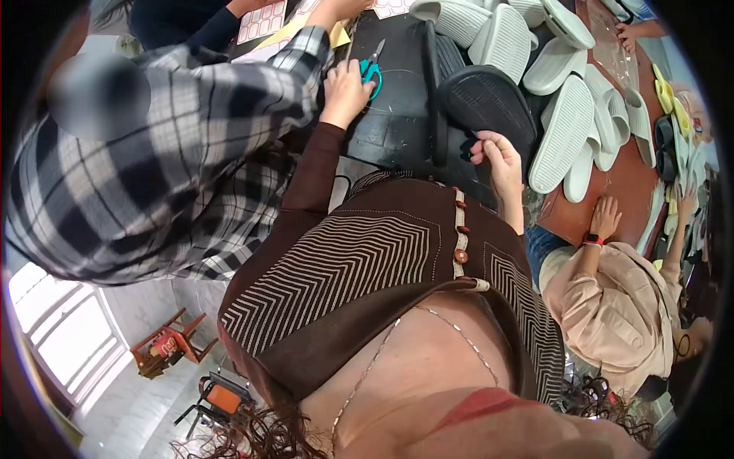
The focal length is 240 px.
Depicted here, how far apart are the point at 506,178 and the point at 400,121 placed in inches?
9.39

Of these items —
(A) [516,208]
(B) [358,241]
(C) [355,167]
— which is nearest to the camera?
(B) [358,241]

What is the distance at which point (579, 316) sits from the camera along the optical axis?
13.94 inches

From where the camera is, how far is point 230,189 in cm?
33.2

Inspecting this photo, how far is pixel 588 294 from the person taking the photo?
0.342 m

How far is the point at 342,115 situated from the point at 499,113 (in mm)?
259

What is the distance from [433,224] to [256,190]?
1.047ft

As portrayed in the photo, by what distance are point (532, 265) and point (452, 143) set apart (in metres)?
0.578

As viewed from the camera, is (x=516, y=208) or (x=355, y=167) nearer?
(x=516, y=208)

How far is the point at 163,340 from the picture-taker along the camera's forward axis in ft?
5.238

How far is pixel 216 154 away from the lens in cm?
16.3

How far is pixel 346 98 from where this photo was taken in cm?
33.4

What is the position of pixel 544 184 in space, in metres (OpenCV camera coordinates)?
(0.396, -0.108, 0.408)

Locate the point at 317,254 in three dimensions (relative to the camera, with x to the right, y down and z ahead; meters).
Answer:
(-0.041, 0.018, 0.194)

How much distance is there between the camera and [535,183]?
41.3 cm

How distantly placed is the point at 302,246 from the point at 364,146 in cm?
32.6

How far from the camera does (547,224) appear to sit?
0.468 meters

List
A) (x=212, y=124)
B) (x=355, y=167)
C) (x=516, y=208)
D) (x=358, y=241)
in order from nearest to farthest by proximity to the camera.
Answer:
(x=212, y=124), (x=358, y=241), (x=516, y=208), (x=355, y=167)

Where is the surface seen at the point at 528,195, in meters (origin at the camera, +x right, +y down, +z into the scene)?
(0.377, -0.086, 0.451)

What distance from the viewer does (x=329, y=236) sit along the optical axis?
212 millimetres

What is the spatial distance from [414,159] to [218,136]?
15.17 inches
